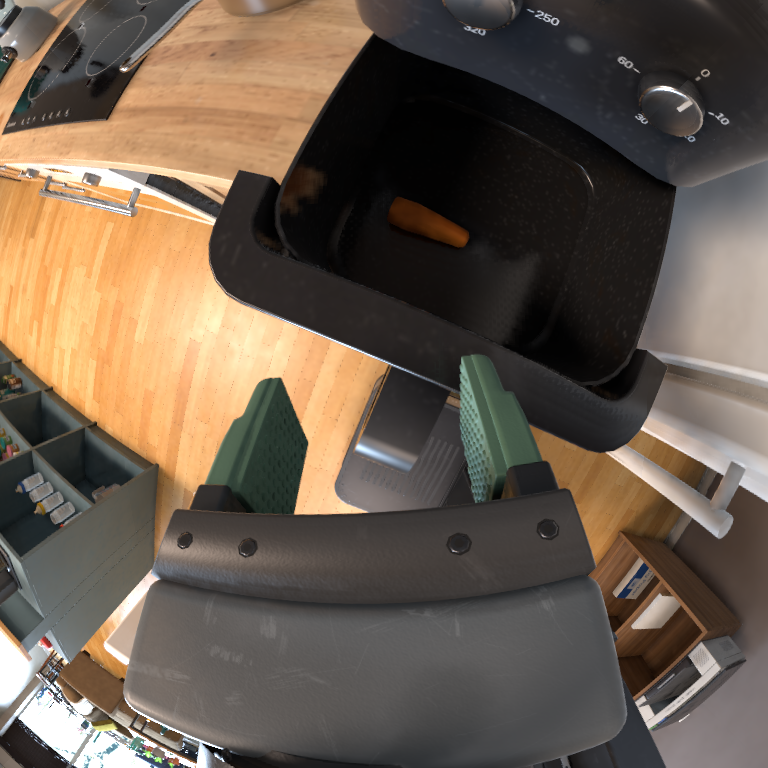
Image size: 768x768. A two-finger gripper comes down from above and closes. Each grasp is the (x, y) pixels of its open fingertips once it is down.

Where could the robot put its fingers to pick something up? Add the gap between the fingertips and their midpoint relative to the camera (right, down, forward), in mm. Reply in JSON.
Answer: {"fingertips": [[420, 249], [437, 203]], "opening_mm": 45, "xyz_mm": [38, -135, 264]}

